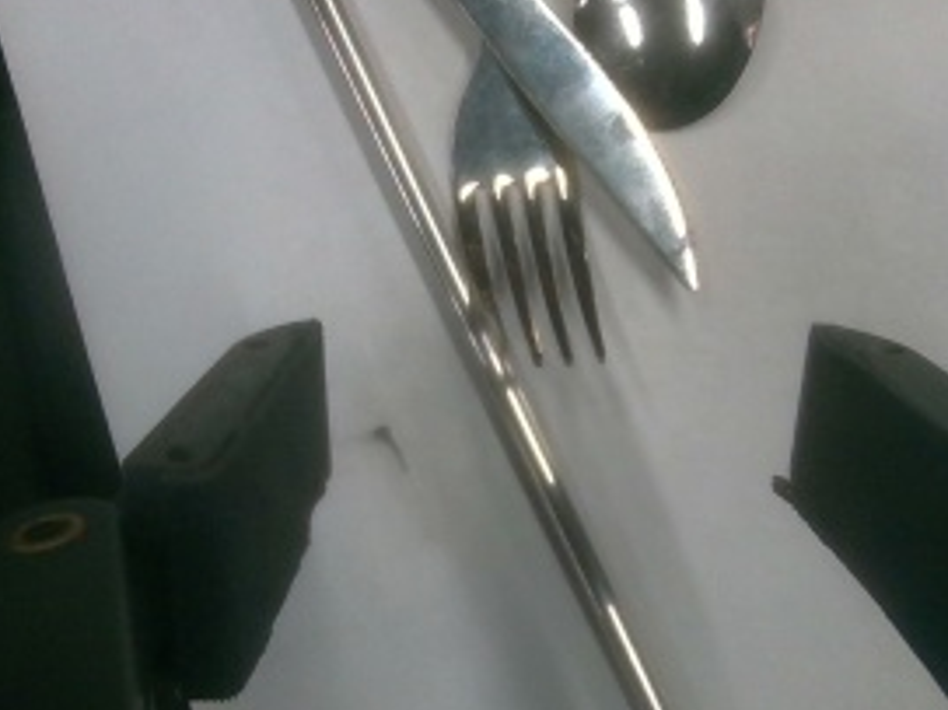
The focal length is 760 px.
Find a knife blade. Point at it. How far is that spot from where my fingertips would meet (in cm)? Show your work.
Where the fingertips would meet: at (552, 363), depth ≈ 11.2 cm
Knife blade: at (557, 75), depth ≈ 15.0 cm
Forward = object depth - fingertip depth = 15.0 - 11.2 = 3.8 cm
Right of the fingertips ≈ 0.4 cm
Down from the fingertips ≈ -5.5 cm
Straight-line distance = √(forward² + right² + down²) = √(3.8² + 0.4² + (-5.5)²) = 6.7 cm
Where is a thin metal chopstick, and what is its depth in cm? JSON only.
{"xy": [505, 400], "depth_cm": 14.3}
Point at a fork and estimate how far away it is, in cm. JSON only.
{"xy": [512, 169], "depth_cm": 14.8}
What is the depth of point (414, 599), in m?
0.136
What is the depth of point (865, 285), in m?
0.153
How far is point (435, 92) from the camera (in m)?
0.153
